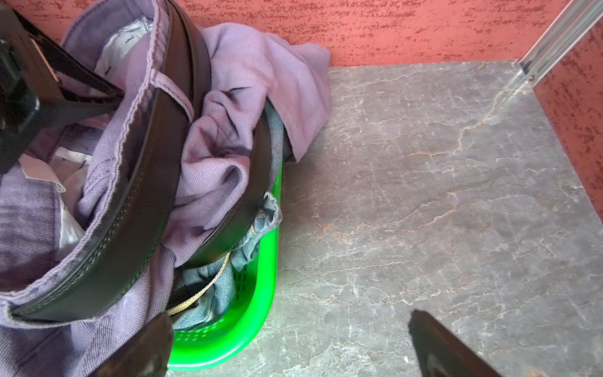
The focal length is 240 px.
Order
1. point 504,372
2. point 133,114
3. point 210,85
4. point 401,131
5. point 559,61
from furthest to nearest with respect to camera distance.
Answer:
point 559,61, point 401,131, point 504,372, point 210,85, point 133,114

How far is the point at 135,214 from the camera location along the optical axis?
0.450 feet

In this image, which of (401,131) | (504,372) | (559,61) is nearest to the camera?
(504,372)

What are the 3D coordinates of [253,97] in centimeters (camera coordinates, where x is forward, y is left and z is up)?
(22.7, 4.5, 7.9)

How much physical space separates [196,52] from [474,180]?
1.284ft

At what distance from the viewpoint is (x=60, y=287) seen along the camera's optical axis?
0.396ft

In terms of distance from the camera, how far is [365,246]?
32.7 cm

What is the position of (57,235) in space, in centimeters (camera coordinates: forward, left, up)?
(15.5, 16.5, -2.9)

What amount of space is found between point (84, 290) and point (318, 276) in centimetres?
23.8

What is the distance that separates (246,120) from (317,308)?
8.67 inches

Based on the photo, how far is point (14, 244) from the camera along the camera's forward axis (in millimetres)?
141

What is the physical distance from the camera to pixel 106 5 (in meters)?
0.24

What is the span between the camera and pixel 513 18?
433 millimetres

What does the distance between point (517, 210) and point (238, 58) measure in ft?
1.32

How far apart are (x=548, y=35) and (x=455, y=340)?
61.3cm

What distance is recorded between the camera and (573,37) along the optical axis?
43.0 centimetres

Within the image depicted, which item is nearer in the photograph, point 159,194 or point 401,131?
point 159,194

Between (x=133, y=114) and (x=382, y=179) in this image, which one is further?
(x=382, y=179)

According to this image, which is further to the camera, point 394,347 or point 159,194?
point 394,347

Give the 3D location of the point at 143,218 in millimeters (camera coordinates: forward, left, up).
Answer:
(142, 96, -17)

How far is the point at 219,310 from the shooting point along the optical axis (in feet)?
0.77

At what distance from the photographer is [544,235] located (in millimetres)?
329

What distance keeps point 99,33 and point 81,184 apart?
0.17 meters
